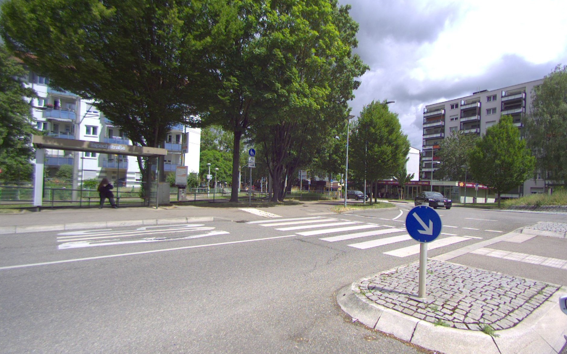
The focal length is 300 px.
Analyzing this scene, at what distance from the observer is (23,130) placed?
1980cm

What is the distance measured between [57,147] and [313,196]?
84.2 feet

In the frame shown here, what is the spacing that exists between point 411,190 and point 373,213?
152 feet

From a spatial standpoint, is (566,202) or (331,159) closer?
(566,202)

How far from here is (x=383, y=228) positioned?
31.8 feet

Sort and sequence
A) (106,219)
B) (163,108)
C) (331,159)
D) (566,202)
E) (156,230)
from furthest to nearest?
(331,159), (566,202), (163,108), (106,219), (156,230)

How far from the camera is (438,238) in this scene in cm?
794

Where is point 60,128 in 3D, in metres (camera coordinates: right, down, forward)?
(-27.81, -5.82, 37.35)

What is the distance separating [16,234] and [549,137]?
54.3 m

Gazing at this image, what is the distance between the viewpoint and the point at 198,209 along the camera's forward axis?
40.4 feet

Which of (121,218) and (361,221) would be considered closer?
(121,218)

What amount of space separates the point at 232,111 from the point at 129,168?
2886 centimetres

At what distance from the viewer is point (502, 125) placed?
116ft

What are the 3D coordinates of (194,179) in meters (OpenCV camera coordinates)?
(-12.33, 0.40, 40.97)

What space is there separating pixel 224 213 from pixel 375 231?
6.02m

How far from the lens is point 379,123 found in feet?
66.6

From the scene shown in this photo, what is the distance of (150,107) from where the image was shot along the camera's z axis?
41.4ft

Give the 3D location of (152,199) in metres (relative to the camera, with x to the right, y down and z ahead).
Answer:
(-6.27, 1.06, 14.17)

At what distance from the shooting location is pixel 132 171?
3953 cm

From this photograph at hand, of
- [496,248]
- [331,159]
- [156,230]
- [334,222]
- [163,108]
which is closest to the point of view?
[496,248]

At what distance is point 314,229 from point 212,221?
12.4 ft

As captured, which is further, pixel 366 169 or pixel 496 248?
pixel 366 169

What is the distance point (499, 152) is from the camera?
33717mm
